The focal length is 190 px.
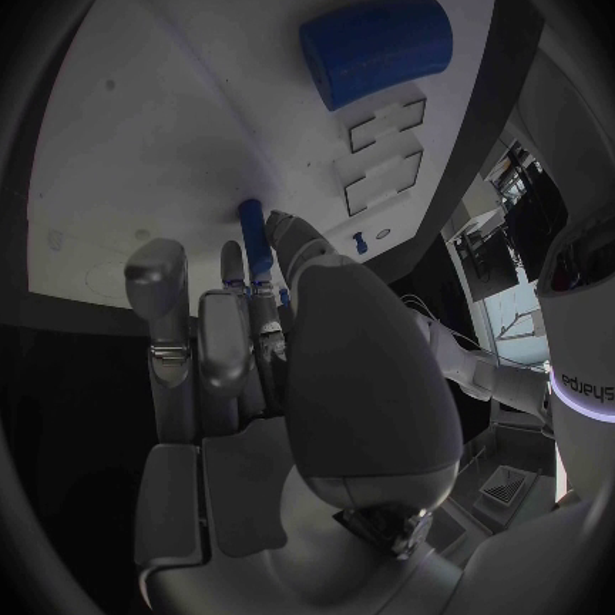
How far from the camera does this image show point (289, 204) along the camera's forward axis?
0.144 meters

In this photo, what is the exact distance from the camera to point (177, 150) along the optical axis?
6.3 centimetres

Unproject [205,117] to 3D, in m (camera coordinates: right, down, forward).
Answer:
(-0.043, -0.065, 0.058)

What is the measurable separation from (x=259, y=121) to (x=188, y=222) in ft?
0.214

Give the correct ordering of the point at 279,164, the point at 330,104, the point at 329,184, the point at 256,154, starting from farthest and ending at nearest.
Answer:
the point at 329,184 > the point at 279,164 > the point at 256,154 > the point at 330,104

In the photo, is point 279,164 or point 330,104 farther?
point 279,164

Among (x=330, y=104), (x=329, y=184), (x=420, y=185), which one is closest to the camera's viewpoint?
(x=330, y=104)

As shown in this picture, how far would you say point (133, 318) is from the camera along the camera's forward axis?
0.627ft

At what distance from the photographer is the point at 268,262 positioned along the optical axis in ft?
0.361

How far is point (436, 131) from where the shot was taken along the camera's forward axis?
0.375ft

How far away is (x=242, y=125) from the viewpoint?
74mm

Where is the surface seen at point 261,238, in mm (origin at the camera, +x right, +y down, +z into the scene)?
(-27, -33, 109)

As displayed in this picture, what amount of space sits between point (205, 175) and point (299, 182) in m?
0.070

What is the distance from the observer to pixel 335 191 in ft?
0.499

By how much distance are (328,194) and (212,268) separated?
0.117 metres

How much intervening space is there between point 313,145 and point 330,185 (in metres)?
0.041

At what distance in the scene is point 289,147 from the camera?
0.101 meters

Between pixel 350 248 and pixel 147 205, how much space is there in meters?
0.230

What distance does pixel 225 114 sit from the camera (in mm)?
62

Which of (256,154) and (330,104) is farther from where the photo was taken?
(256,154)

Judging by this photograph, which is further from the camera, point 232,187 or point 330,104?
point 232,187

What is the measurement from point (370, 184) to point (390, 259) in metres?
0.309

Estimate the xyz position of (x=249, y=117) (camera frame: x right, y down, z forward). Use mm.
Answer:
(-29, -77, 76)
